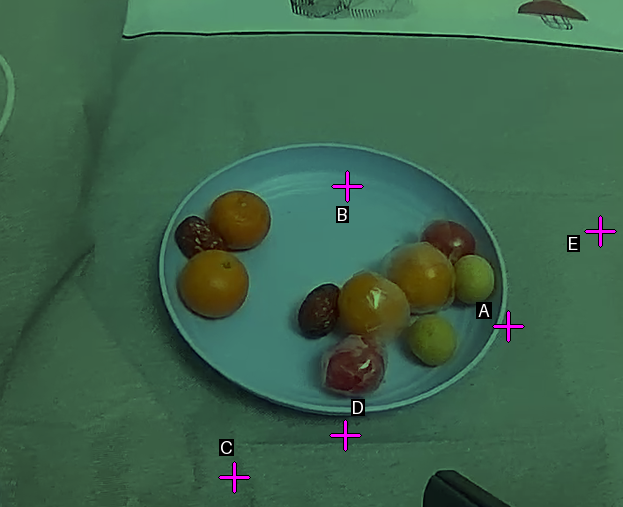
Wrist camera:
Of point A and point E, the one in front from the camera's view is point A.
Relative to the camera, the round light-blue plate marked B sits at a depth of 42.5cm.
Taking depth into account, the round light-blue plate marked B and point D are 17.1cm apart.
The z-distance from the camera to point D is 31.7cm.
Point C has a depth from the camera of 29.7cm.
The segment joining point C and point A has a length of 18.0cm.
